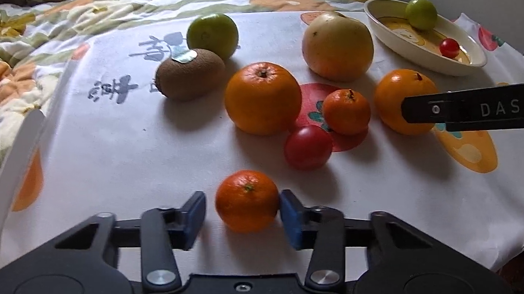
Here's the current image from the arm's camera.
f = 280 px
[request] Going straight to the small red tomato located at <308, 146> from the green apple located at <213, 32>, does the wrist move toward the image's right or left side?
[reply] Right
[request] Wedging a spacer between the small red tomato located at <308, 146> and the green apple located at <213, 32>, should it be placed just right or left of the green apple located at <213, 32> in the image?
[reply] Right
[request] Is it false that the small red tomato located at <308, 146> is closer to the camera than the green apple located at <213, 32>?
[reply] No
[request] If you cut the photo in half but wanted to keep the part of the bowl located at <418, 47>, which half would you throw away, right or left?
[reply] Left
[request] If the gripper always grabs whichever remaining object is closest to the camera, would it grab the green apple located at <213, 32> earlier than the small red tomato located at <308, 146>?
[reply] No
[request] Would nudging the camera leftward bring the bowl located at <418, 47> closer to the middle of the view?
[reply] No
